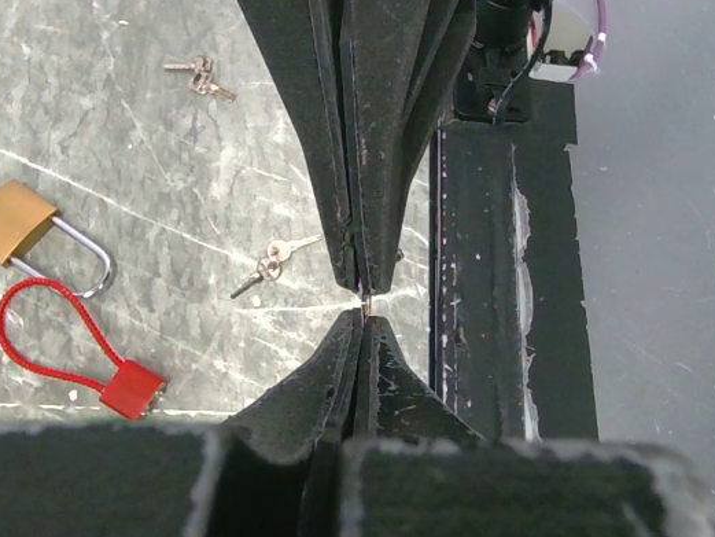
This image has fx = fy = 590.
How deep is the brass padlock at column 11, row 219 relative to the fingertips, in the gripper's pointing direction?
8.6 inches.
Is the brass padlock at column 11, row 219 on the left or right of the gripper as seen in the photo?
Left.
